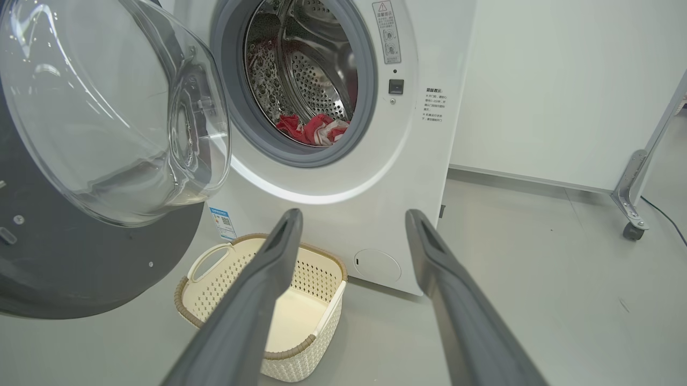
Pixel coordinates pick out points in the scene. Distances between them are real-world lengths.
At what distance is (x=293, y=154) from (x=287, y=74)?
390 millimetres

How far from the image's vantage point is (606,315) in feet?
1.771

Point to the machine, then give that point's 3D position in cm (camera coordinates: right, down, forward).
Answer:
(344, 177), at (0.3, -2.4, 48.6)

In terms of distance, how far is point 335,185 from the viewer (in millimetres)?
502

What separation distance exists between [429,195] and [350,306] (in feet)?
1.007

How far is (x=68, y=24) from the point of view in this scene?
0.616 ft

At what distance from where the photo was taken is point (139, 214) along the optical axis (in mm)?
270

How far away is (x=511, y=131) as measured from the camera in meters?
0.850

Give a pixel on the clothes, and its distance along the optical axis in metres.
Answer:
(314,128), 0.544 metres

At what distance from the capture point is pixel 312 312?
1.810ft

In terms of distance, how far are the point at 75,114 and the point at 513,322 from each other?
0.731 m

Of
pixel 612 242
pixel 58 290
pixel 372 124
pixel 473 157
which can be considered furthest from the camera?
pixel 473 157

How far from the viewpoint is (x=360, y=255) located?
554 mm

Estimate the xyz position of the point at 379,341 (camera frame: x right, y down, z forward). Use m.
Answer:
(0.070, 0.288, 0.503)

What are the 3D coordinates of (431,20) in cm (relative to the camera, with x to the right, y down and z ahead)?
(10.3, -19.7, 30.2)

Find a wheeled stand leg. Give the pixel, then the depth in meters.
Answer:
(633,215), 0.741 meters

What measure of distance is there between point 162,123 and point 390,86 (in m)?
0.283

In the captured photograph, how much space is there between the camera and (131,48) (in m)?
0.232

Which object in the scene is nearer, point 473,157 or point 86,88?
point 86,88

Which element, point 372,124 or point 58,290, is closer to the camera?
point 58,290
